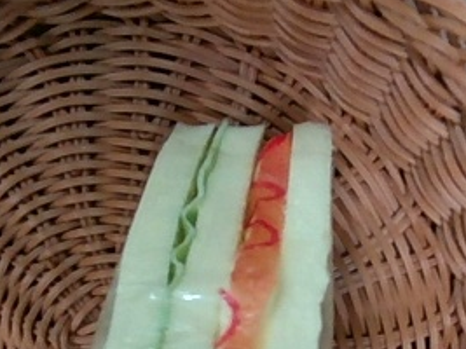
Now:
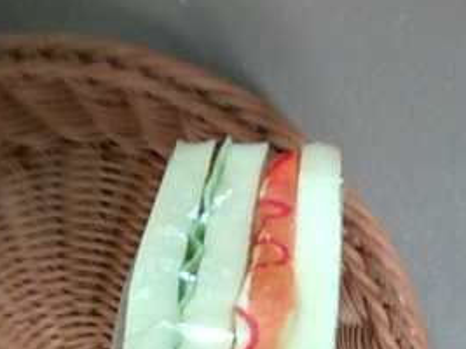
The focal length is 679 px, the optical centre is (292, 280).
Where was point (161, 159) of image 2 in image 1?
[228, 43]
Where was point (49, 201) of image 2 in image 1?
[78, 99]
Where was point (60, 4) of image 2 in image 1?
out of view
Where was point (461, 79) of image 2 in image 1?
out of view
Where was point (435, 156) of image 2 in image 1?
out of view
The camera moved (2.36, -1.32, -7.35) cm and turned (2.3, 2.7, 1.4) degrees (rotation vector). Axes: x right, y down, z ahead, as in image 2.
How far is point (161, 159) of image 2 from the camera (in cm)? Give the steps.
Same point in image 1: (228, 43)
Lens distortion: small
Corrected for the turn = (228, 43) rotated by (-2.3, -2.7, -1.4) degrees = (191, 74)
Parallax in y = 74 − 159 = -85 px
Pixels from centre = 74 − 280 = -206 px
Depth = (focal length × move down − pixels from centre × move ahead) / parallax = (679 × (-1.32) − (-206) × (-7.35)) / (-85) = (-896.28 − 1514.1) / (-85) = -2410.38 / (-85) = 28.4 cm
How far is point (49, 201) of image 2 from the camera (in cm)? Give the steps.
Same point in image 1: (78, 99)
Lens distortion: small
Corrected for the turn = (78, 99) rotated by (-2.3, -2.7, -1.4) degrees = (40, 131)
Parallax in y = 131 − 201 = -70 px
Pixels from centre = 131 − 280 = -149 px
Depth = (focal length × move down − pixels from centre × move ahead) / parallax = (679 × (-1.32) − (-149) × (-7.35)) / (-70) = (-896.28 − 1095.15) / (-70) = -1991.43 / (-70) = 28.4 cm
